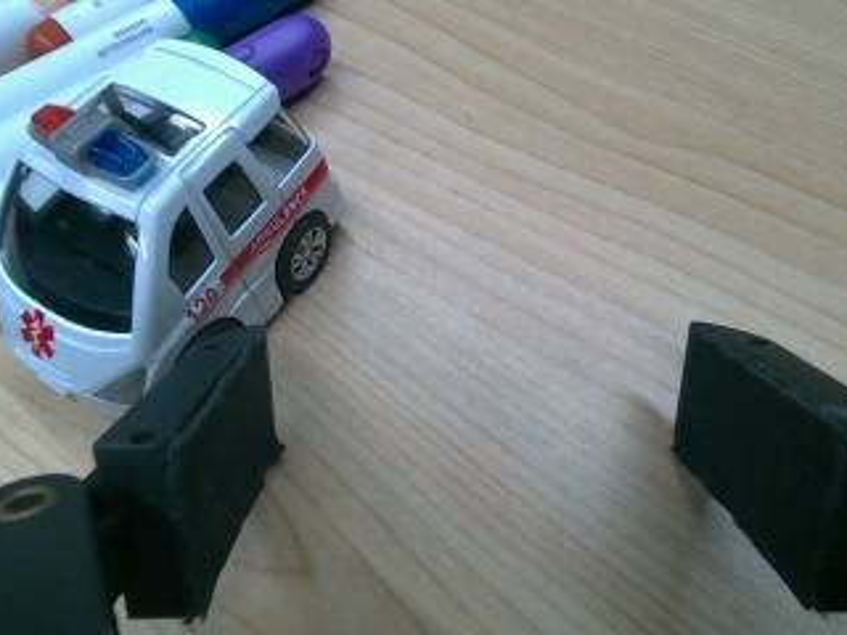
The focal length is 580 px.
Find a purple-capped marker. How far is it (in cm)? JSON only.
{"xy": [287, 48], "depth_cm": 13.9}
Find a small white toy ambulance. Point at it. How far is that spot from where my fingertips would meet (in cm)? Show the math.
Where the fingertips would meet: at (470, 351), depth ≈ 11.2 cm
Small white toy ambulance: at (170, 212), depth ≈ 8.7 cm
Ahead = object depth - fingertip depth = 8.7 - 11.2 = -2.5 cm
Right of the fingertips ≈ -4.7 cm
Down from the fingertips ≈ -2.2 cm
Straight-line distance = √(ahead² + right² + down²) = √((-2.5)² + (-4.7)² + (-2.2)²) = 5.8 cm
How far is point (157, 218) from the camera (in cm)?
8.5
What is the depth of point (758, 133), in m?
0.144
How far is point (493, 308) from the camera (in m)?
0.119
